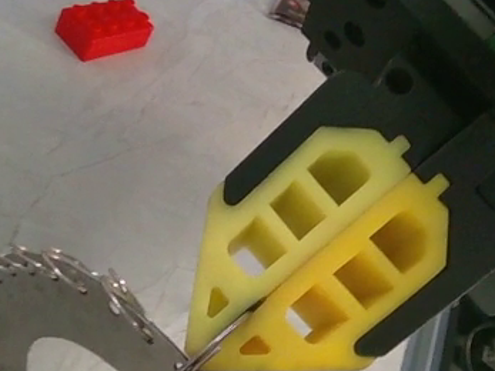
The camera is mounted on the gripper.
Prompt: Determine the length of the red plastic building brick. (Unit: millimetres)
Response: around 64mm

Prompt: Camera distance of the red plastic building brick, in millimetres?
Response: around 380mm

